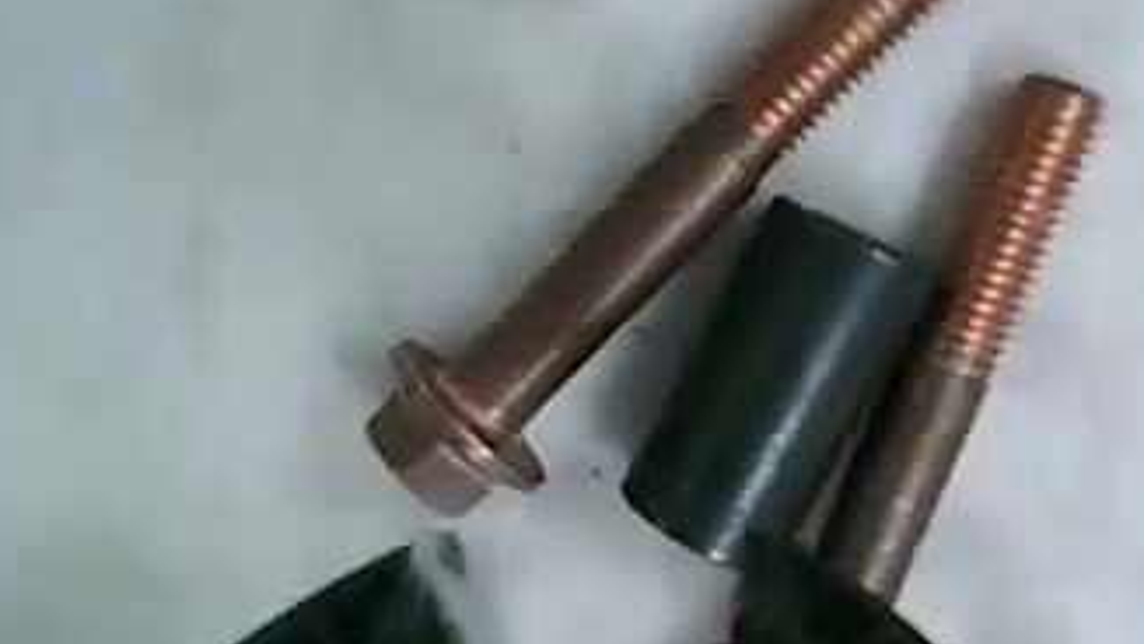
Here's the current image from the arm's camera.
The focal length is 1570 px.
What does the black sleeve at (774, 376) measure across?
~1.8 cm
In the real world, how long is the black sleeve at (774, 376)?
~3.5 cm
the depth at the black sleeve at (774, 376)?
~15.0 cm
